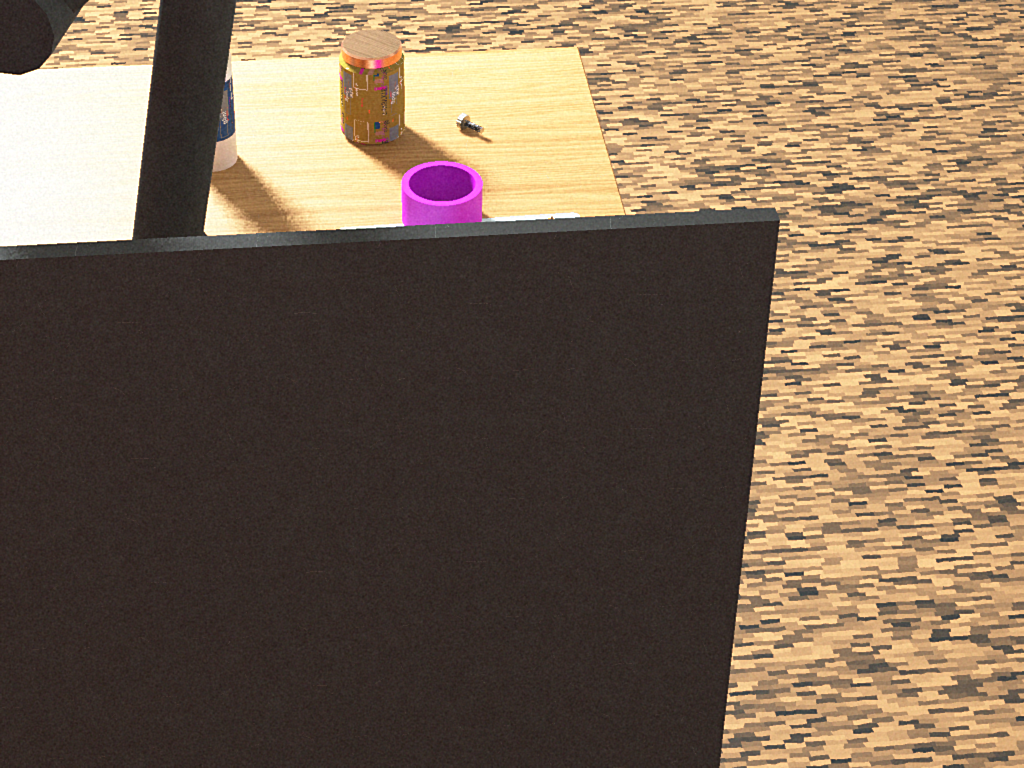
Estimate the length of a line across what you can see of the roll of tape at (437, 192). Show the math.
True span ≈ 8.9 cm
Edges: (402, 194), (481, 190)
Apparent span = √((481 − 402)² + (194 − 190)²) = 79 px
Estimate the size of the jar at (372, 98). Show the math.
True span ≈ 13.6 cm
Edges: (372, 29), (372, 145)
Apparent span = 145 − 29 = 116 px
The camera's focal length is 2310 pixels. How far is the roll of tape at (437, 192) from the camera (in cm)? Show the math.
Depth = focal length × true span / apparent span = 2310 × 8.9 / 79 = 260.2 cm
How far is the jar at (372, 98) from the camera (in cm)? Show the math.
Depth = focal length × true span / apparent span = 2310 × 13.6 / 116 = 270.8 cm
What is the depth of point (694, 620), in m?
2.205
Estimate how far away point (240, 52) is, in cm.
464.3
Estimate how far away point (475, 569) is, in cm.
213.1
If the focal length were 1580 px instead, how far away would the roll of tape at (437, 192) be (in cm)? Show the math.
Depth = focal length × true span / apparent span = 1580 × 8.9 / 79 = 178.0 cm
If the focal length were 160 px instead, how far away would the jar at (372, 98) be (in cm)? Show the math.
Depth = focal length × true span / apparent span = 160 × 13.6 / 116 = 18.8 cm
